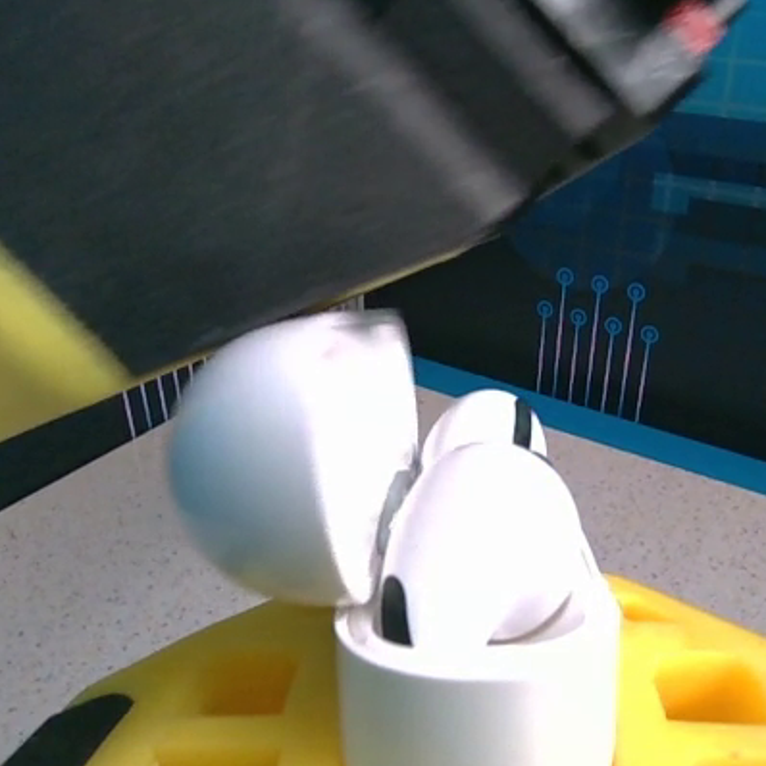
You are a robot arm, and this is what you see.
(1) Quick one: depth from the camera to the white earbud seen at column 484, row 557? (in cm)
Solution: Maybe 5.4 centimetres.
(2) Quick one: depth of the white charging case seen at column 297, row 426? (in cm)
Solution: Maybe 5.4 centimetres.
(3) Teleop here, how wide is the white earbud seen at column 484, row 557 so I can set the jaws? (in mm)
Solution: I'd say 16 millimetres.
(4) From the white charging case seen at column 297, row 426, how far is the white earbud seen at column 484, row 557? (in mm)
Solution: 16 millimetres or so.
